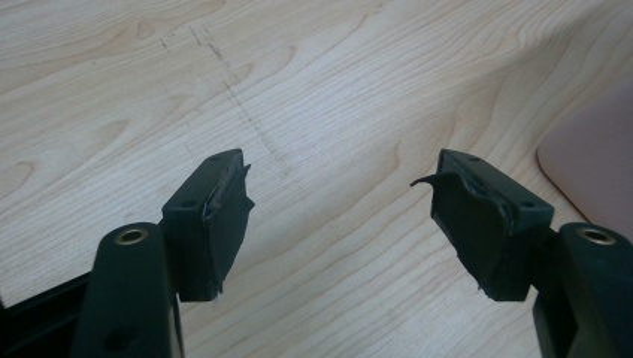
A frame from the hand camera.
Question: For this image, determine the depth of the box at (596, 169). Give it in metres. Tell me briefly.
Answer: Somewhere near 0.183 metres.

Question: I'm wondering how far the spot at pixel (506, 15) is from the box at (596, 169). Give it in metres. Tell me briefly.
Answer: Close to 0.150 metres.

Question: Identify the one closer to the camera: the spot at pixel (599, 27) or the spot at pixel (78, 175). Tell me briefly.
Answer: The spot at pixel (78, 175) is nearer the lens.

Question: Say the depth of the spot at pixel (506, 15). Give it in metres. Tell me briefly.
Answer: About 0.262 metres from the camera.

